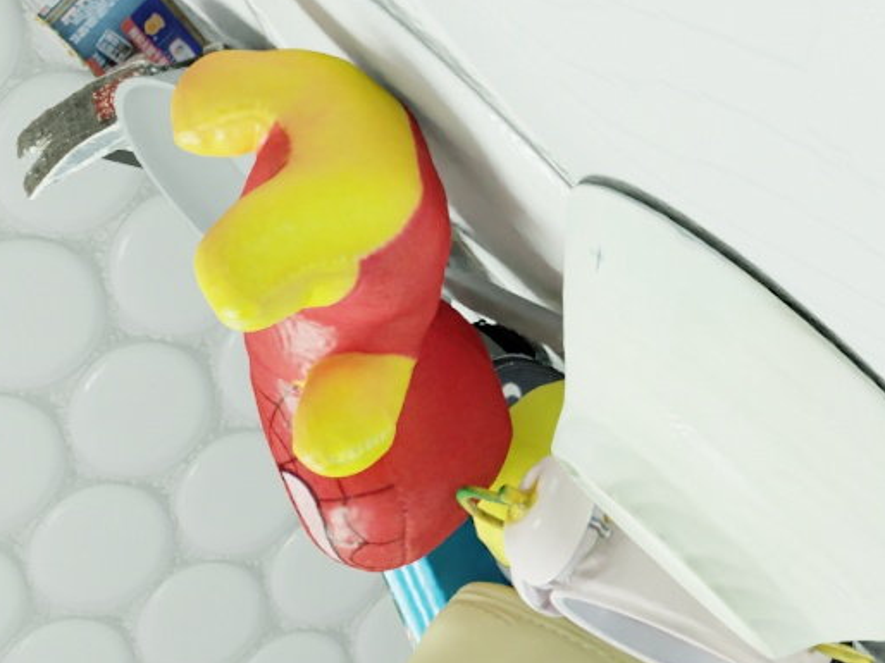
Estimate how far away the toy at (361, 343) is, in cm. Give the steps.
Edge pixels: (265, 50), (417, 561)
Actual span: about 19.9 cm
Span in pixels = sqrt((417 - 265)^2 + (561 - 50)^2) = 533 px
Focal length: about 1580 px
Distance from the camera = focal length * actual span / span in pixels = 1580 * 19.9 / 533 = 59.0 cm
